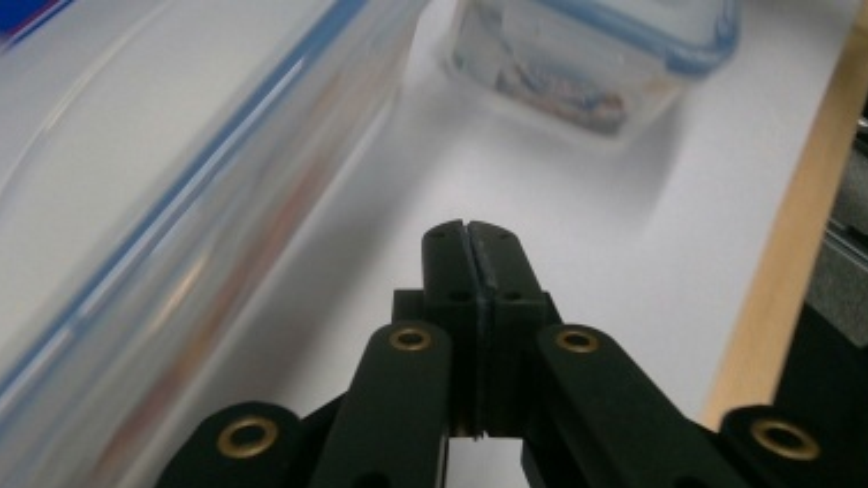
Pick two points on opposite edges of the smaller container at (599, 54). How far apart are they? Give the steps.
Actual span ≈ 8.4 cm
Opposite edges: (459, 71), (714, 71)
Apparent span = 714 − 459 = 255 px
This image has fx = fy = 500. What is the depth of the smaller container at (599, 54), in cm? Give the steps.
Depth = focal length × actual span / apparent span = 500 × 8.4 / 255 = 16.5 cm
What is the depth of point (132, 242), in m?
0.136
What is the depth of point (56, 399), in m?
0.103
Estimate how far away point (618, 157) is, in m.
0.196
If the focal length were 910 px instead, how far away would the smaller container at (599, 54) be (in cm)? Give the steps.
Depth = focal length × actual span / apparent span = 910 × 8.4 / 255 = 30.0 cm
